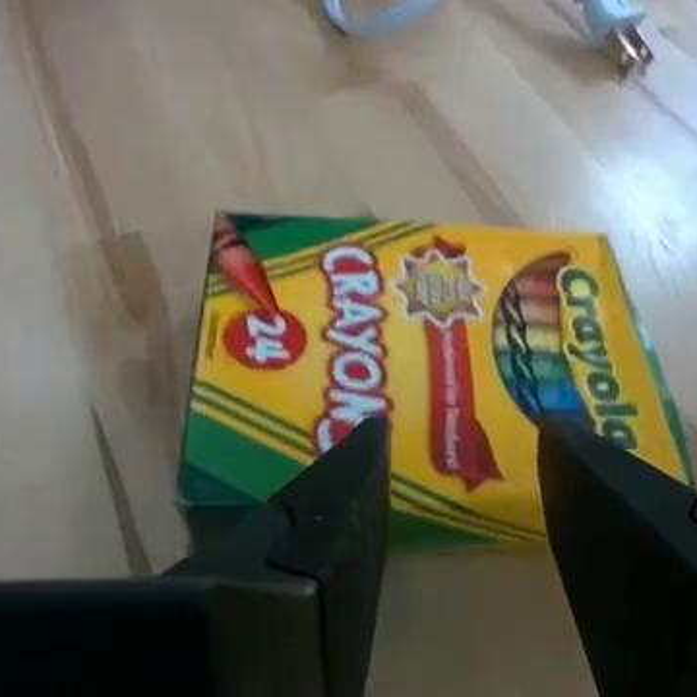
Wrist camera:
Operator: Given the gripper's current pointing direction, how far ahead of the fingertips is the yellow-and-green crayon box @ (454, 328)?
A. 0.015 m
B. 0.030 m
Robot: B
Operator: Using the camera on the wrist, should the hand be nudged up or down to point right at the yellow-and-green crayon box @ (454, 328)?
A. up
B. down
Robot: A
Operator: In the left-right direction, how far is the yellow-and-green crayon box @ (454, 328) from the fingers?
Robot: Left by 0.003 m
